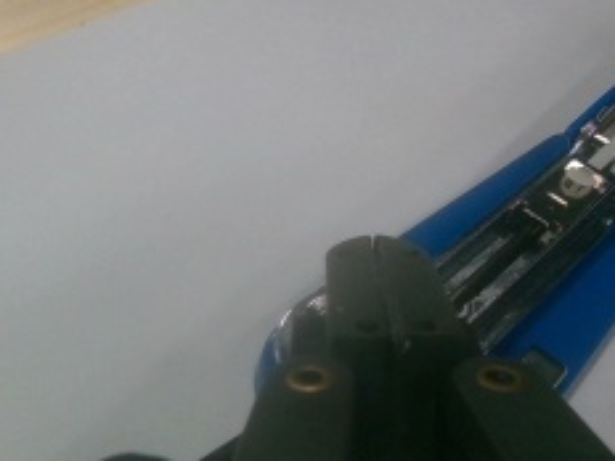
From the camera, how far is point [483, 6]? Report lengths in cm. 26.7 cm
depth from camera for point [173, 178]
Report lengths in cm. 18.5 cm
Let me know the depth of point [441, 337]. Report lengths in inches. 3.1 in
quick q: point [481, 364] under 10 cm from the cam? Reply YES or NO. YES
